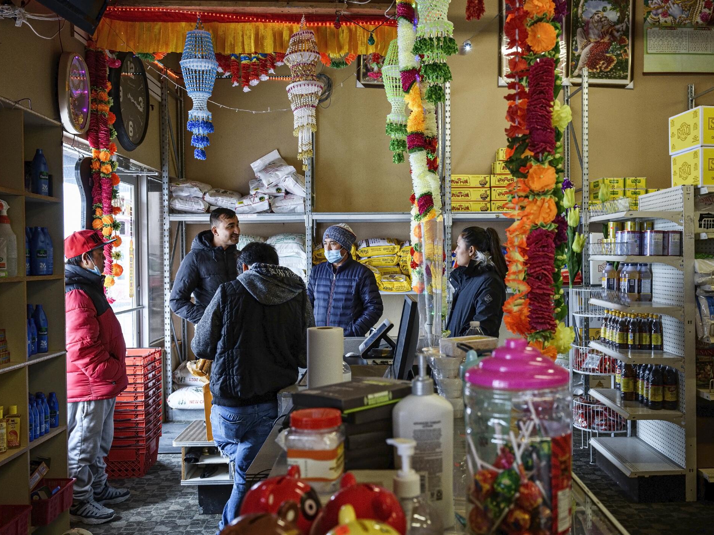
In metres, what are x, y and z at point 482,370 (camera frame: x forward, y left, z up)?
(1.14, -0.24, -0.20)

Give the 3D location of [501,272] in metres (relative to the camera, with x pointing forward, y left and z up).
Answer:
(3.73, -0.90, -0.03)

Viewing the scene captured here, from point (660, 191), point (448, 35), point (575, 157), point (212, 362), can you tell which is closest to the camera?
point (448, 35)

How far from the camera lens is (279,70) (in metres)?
6.12

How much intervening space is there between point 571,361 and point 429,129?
302 centimetres

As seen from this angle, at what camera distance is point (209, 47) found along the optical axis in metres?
3.92

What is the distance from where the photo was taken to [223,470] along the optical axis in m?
3.99

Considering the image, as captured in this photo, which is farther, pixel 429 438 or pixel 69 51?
pixel 69 51

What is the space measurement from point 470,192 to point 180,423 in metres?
3.57

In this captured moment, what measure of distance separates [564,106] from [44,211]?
2.81 m

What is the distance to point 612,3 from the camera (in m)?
6.20

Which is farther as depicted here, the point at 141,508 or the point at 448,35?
the point at 141,508

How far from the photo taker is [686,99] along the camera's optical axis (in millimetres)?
6291

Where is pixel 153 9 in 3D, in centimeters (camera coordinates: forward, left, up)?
(418, 143, 181)

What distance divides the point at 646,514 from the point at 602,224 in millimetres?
3083

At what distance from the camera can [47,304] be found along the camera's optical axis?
329 cm

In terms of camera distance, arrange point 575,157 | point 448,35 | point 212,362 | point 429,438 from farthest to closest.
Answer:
point 575,157 → point 212,362 → point 448,35 → point 429,438

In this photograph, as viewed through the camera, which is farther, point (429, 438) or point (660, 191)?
point (660, 191)

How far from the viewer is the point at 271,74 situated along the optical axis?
541 centimetres

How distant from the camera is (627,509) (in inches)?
155

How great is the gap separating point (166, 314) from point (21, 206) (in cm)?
309

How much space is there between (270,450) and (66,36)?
132 inches

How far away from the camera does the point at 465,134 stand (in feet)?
20.3
